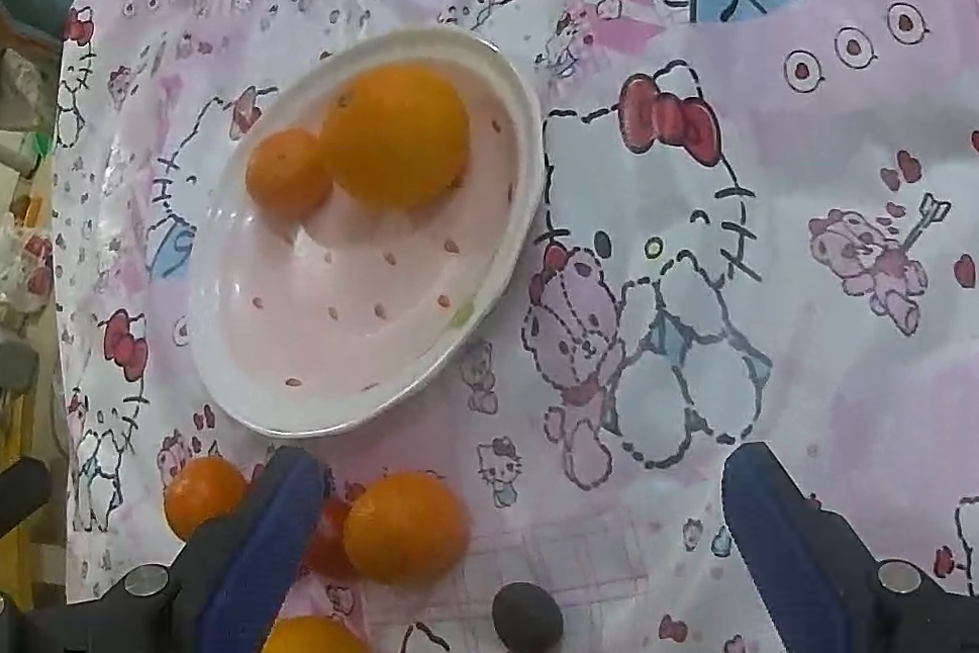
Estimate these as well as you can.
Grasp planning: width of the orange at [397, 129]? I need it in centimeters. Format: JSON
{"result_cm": 6.1}
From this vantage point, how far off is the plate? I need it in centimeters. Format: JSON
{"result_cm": 27.3}
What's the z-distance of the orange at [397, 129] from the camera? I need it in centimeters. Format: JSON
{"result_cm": 23.1}
